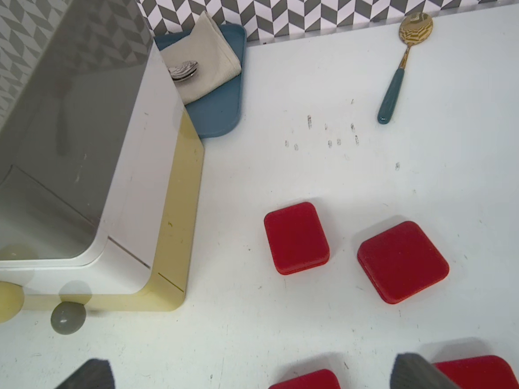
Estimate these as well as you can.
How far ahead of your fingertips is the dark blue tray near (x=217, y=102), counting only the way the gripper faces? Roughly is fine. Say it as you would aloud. Three hundred seventy-two millimetres
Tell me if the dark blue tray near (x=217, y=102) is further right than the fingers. No
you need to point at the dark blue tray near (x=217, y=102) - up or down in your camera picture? Up
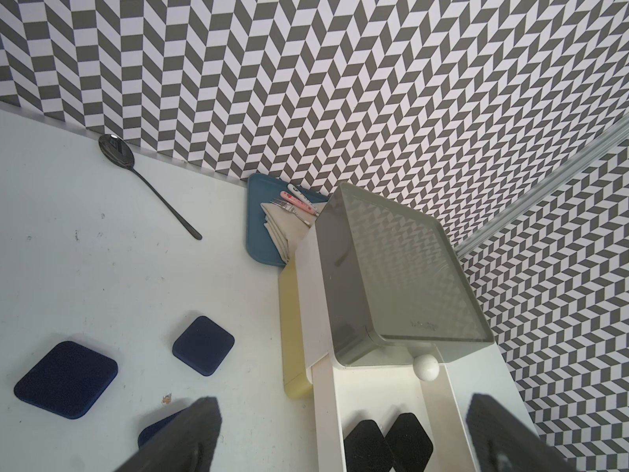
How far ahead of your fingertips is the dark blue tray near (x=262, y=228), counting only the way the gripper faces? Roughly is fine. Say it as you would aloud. Four hundred nine millimetres
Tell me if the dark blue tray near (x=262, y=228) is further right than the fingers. No
